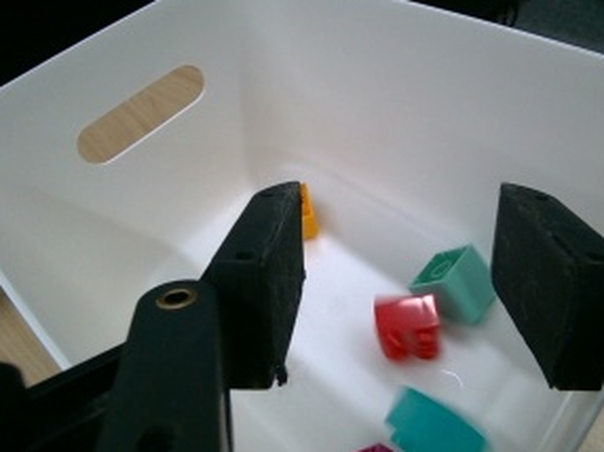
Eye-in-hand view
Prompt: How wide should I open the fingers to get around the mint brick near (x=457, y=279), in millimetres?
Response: 40

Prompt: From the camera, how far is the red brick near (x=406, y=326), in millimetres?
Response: 235

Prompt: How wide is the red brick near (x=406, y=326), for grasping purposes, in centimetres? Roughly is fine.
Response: 3

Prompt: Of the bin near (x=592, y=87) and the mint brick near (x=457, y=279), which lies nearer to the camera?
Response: bin

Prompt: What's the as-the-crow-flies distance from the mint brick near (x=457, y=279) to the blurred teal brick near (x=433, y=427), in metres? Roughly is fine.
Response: 0.07

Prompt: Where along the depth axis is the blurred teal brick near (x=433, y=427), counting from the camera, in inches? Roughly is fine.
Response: 8

